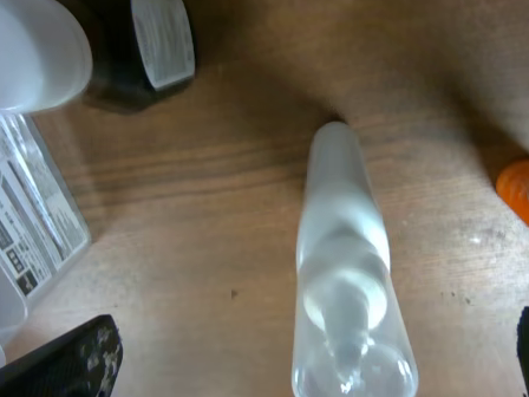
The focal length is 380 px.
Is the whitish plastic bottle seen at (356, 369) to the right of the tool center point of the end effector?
yes

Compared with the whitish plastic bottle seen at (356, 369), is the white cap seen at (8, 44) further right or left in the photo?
left

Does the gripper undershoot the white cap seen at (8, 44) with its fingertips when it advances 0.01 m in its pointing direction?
yes

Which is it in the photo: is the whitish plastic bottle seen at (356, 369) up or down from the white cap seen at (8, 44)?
down

